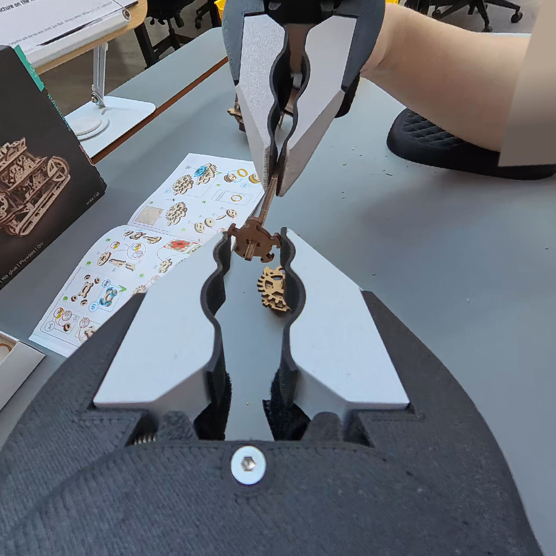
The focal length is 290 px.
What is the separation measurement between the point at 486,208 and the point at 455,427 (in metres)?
0.331

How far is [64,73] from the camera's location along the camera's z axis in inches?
109.07

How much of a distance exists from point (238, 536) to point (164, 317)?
5.4 centimetres

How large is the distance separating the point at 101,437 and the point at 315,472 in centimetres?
4.1

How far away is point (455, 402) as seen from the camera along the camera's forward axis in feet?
0.224

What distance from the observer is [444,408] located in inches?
2.63

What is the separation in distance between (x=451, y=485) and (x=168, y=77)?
0.754 metres

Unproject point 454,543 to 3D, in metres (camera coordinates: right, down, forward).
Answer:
(0.024, 0.037, 0.046)

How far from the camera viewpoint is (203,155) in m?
0.412

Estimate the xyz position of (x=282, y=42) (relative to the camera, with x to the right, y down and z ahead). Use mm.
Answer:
(2, -134, 158)

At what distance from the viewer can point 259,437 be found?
21.3 centimetres

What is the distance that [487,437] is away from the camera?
63 mm

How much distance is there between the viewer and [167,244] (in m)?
0.303

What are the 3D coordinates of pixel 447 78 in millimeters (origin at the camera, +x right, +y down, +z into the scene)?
(154, -186, 274)

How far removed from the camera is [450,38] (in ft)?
0.843

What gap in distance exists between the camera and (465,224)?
1.023ft
